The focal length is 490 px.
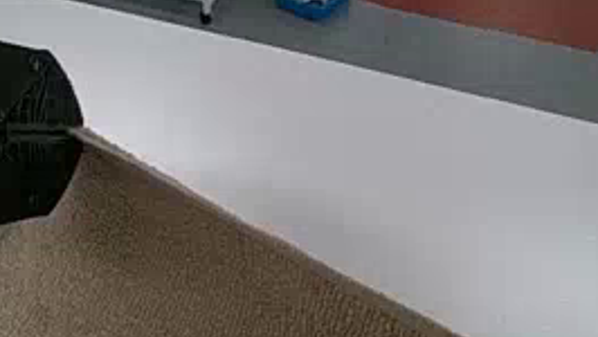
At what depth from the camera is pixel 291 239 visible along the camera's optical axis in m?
0.252

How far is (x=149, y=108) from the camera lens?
0.300 meters

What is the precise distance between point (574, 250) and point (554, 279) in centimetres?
2.5

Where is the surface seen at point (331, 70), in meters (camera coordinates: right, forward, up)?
(0.022, 0.349, 0.070)

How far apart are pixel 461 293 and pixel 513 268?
34 millimetres

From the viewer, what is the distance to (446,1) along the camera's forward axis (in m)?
2.065

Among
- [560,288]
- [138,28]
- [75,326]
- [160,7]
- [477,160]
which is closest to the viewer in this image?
[75,326]

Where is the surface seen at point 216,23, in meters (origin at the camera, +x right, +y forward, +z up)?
(-0.309, 1.775, 0.545)

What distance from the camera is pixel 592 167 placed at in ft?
1.027

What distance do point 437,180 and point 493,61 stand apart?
1662mm

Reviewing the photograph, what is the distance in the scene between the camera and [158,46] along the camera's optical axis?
1.131 ft

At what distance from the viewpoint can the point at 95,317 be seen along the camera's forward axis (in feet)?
0.692

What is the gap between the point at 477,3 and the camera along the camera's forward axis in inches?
81.98

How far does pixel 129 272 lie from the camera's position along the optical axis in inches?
8.43

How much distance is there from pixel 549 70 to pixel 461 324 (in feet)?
5.902

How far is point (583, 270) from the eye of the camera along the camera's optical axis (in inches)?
10.35

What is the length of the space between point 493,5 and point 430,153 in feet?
6.657

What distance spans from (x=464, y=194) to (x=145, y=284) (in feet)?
0.590

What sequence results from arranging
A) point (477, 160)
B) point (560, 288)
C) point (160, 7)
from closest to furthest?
point (560, 288) < point (477, 160) < point (160, 7)

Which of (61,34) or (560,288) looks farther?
(61,34)

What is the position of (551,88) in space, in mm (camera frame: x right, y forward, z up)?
(843, 1715, 272)

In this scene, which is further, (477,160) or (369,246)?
(477,160)

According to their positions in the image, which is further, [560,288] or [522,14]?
[522,14]
